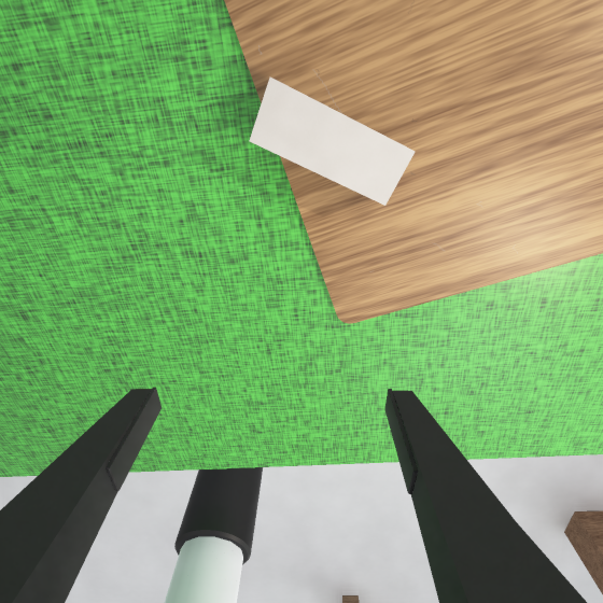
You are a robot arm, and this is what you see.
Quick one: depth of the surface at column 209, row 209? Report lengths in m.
0.218 meters
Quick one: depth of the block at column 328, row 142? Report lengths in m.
0.174 meters
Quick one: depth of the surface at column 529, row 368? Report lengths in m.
0.274 meters
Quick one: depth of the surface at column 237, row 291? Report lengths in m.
0.247 meters
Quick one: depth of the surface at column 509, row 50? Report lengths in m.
0.172 meters
